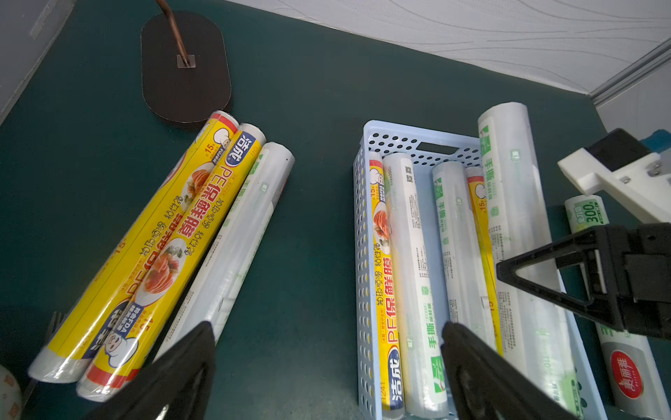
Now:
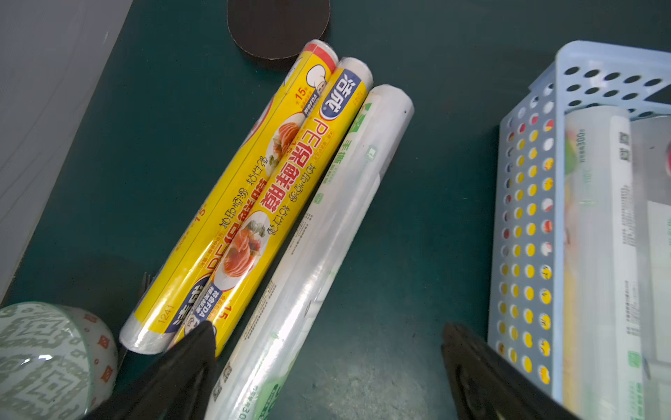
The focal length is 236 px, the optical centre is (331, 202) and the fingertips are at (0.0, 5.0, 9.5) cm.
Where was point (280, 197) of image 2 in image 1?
[194, 225]
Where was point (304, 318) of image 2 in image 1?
[218, 313]
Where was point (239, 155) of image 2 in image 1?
[157, 196]
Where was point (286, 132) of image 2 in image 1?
[198, 177]
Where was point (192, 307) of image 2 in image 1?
[111, 329]
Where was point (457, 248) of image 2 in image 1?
[333, 248]
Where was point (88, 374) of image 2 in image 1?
out of view
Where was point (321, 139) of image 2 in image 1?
[227, 180]
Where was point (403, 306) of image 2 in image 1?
[299, 296]
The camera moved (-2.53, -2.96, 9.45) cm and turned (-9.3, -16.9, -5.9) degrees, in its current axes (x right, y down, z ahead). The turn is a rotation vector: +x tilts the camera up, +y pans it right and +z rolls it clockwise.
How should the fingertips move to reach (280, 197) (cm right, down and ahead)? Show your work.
Match in image 1: (194, 225)
Lens distortion: small, but non-square pixels can throw off triangulation
Depth by eye ≈ 20.4 cm
Right of the camera = (x − centre x) × depth / focal length = (280 − 331) × 20.4 / 236 = -4.4 cm
Down from the camera = (y − centre y) × depth / focal length = (197 − 202) × 20.4 / 236 = -0.4 cm
From the fingertips = (right, down, depth) − fingertips = (-4.4, -0.4, 20.4) − (0.0, 5.0, 9.5) = (-4.4, -5.4, 10.9) cm
Between the fingers? no
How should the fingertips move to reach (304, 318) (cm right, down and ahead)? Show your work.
Match in image 1: (218, 313)
Lens distortion: small
Corrected for the turn = (218, 313) rotated by (9.3, 16.9, 5.9) degrees = (291, 255)
Disparity in y = 255 − 318 = -63 px
Pixels from centre = 255 − 202 = 53 px
Depth = (focal length × move down − pixels from centre × move ahead) / disparity = (236 × (-2.96) − 53 × 9.45) / (-63) = (-698.56 − 500.85) / (-63) = -1199.41 / (-63) = 19.0 cm
Right of the camera ≈ -2.2 cm
Down from the camera ≈ 8.7 cm
From the fingertips = (right, down, depth) − fingertips = (-2.2, 8.7, 19.0) − (0.0, 5.0, 9.5) = (-2.2, 3.7, 9.5) cm
Between the fingers? no
